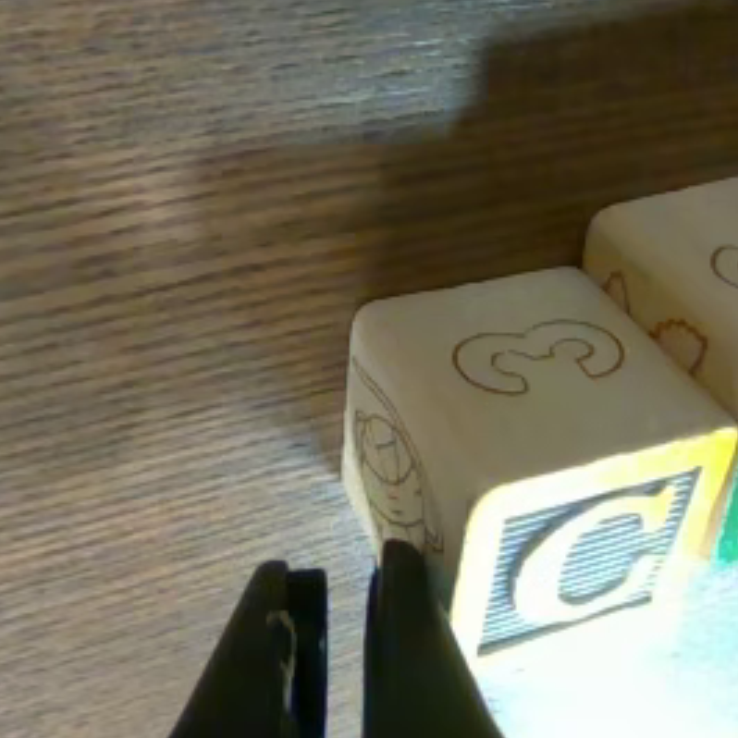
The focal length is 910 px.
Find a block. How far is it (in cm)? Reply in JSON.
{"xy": [542, 445], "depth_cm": 8.3}
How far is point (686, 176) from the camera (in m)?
0.11
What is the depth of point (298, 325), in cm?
10.1
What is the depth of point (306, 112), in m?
0.09
